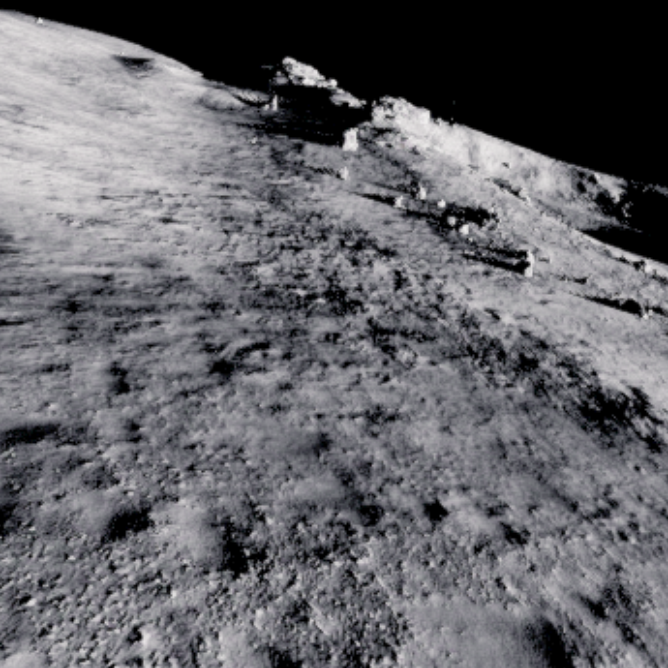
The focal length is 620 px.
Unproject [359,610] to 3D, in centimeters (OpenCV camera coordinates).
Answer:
(21, 243, 607)

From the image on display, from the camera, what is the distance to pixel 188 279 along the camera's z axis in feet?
62.3

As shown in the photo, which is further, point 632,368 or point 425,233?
point 425,233

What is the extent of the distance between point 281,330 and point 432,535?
29.6 ft

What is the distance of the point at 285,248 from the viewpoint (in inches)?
1142

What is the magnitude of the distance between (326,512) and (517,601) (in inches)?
86.7

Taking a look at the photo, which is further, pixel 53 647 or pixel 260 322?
pixel 260 322

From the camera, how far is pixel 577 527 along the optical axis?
31.6ft

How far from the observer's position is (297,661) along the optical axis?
521 cm

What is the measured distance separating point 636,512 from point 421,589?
5953 mm

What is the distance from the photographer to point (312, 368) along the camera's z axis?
44.6 ft

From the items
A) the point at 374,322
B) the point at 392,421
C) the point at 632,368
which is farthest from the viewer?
the point at 632,368

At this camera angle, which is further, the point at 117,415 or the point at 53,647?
the point at 117,415

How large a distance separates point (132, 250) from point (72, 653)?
17470mm

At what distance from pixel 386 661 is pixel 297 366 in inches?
322

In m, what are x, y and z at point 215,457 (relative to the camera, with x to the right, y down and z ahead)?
(-1.51, 1.51, 8.14)

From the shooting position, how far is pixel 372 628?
19.4 feet

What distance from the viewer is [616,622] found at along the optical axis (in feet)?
24.3

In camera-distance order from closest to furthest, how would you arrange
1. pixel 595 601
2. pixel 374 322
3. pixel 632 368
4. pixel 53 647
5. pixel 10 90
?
1. pixel 53 647
2. pixel 595 601
3. pixel 374 322
4. pixel 632 368
5. pixel 10 90

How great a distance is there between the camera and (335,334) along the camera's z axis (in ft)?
57.6

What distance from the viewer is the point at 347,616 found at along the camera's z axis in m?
5.94

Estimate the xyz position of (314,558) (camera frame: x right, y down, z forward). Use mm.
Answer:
(-210, 2187, 6658)

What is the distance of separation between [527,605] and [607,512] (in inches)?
165
